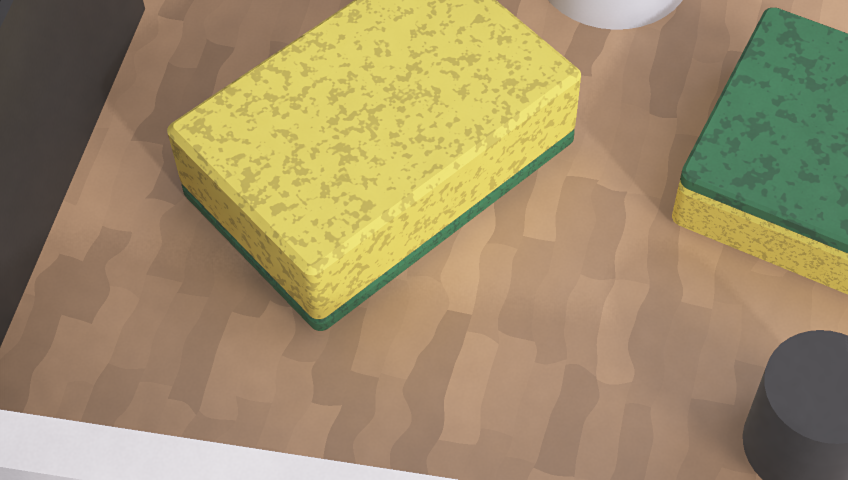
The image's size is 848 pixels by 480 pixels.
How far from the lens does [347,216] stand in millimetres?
418

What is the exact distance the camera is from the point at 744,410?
42.3 centimetres

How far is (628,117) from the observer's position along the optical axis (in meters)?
0.476

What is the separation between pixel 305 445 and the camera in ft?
1.377

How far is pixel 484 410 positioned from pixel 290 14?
0.154 m

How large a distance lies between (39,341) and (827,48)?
24.4 centimetres

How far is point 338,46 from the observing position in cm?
44.9

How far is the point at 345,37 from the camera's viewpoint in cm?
45.1

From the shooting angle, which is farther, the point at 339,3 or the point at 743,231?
the point at 339,3

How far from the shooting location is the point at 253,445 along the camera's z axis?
420mm

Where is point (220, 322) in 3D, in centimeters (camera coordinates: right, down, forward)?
(-5.8, 2.3, 44.0)

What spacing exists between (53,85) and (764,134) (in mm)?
203

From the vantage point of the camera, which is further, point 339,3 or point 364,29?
point 339,3

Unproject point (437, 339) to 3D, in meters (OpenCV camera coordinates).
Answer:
(0.004, 0.028, 0.436)

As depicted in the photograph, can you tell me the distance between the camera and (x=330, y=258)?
412 millimetres

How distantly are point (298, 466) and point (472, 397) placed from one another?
0.100 m

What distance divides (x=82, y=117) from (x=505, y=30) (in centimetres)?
13.0

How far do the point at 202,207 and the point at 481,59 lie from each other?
93 millimetres

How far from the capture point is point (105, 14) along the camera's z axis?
1.537 feet

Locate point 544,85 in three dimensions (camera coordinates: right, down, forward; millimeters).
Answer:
(34, -44, 441)
